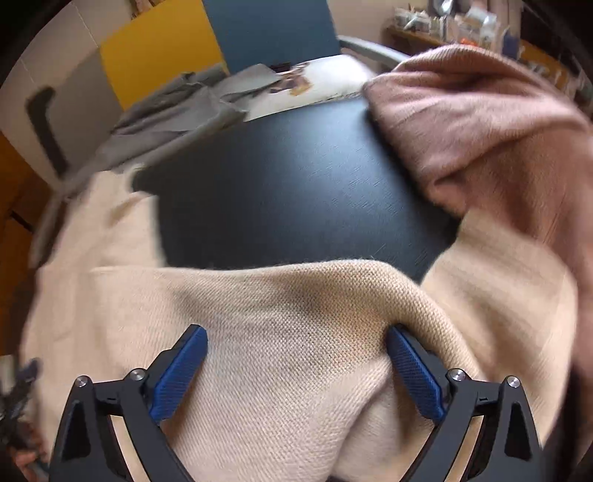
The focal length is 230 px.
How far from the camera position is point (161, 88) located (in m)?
0.412

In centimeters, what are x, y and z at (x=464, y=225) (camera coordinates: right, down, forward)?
(12.0, -2.5, 12.7)

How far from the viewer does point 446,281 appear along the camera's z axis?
118mm

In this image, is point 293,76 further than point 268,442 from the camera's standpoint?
Yes

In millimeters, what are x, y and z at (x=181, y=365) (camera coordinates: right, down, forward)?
(-49, 45, 82)

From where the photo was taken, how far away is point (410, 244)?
137 millimetres

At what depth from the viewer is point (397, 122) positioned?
0.508 feet

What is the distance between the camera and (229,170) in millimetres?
201

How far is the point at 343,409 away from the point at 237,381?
0.176ft

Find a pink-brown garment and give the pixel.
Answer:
(482, 122)

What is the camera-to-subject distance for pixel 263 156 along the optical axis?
0.658ft

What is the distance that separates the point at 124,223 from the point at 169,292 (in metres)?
0.129

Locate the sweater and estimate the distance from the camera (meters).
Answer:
[289, 334], 0.113 meters

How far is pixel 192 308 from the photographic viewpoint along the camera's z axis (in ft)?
0.398

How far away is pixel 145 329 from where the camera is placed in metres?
0.114

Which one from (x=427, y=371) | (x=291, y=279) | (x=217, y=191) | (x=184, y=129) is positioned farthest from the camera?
(x=184, y=129)

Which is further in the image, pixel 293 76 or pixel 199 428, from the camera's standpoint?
pixel 293 76

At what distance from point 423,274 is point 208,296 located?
13.0 cm

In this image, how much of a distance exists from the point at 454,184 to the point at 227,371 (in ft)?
0.629
